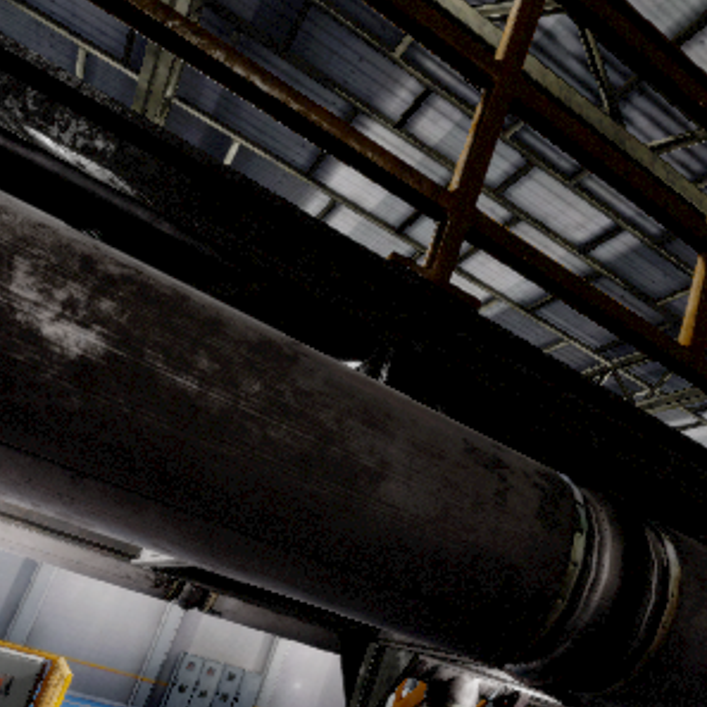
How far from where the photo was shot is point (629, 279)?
10365mm

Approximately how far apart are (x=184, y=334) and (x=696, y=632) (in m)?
1.31

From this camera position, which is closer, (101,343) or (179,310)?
(101,343)

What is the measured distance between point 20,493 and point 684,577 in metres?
1.40

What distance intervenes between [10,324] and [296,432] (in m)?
0.46

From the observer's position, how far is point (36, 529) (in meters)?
5.35

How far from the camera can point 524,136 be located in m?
8.88

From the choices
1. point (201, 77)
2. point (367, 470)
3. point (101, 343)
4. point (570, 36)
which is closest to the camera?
point (101, 343)

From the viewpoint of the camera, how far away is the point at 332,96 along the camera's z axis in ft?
31.5

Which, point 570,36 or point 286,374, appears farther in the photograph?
point 570,36

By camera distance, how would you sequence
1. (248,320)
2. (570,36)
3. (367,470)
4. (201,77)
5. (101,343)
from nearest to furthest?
1. (101,343)
2. (367,470)
3. (248,320)
4. (570,36)
5. (201,77)

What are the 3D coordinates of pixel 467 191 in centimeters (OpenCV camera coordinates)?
(35, -46, 235)

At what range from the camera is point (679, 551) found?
5.66 ft

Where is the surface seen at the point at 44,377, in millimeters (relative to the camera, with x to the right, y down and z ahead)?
(-467, 52, 1280)

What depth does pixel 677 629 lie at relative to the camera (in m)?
1.61

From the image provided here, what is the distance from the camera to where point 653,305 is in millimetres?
10540

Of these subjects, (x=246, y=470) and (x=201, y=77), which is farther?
(x=201, y=77)

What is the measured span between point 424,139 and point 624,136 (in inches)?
124

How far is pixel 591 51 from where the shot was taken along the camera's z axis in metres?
7.01

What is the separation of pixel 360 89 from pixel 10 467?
8569 millimetres

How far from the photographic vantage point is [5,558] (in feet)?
81.0

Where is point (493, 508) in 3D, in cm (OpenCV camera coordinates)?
(29, 32, 151)

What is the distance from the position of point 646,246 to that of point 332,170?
13.9 feet
